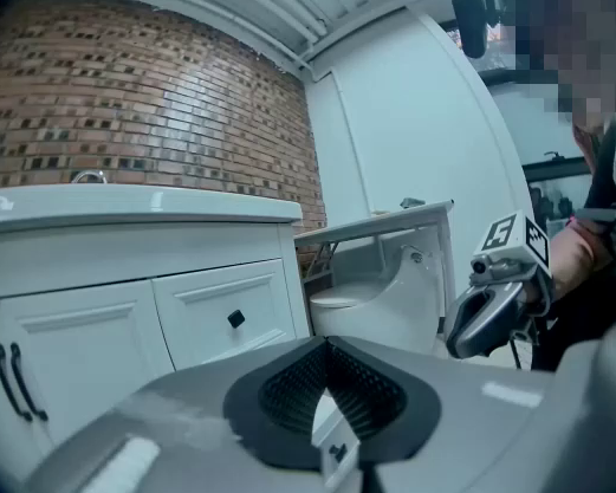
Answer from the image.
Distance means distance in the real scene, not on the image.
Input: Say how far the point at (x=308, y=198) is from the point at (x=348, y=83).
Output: about 43.7 inches
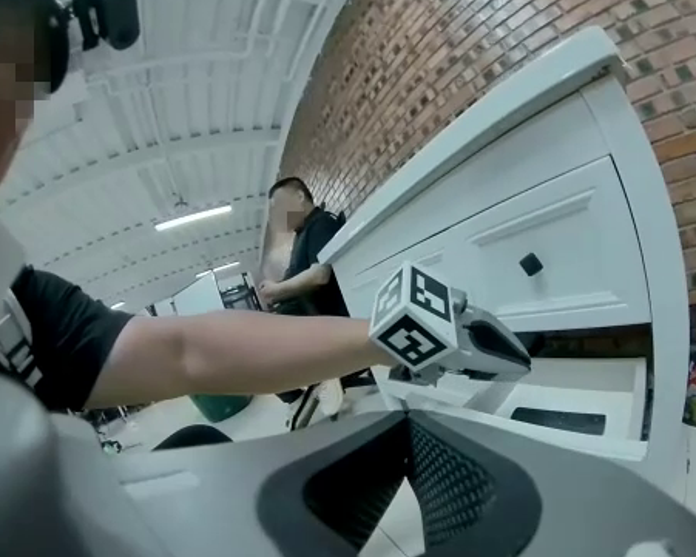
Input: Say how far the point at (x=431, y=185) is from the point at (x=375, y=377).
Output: about 32.3 inches
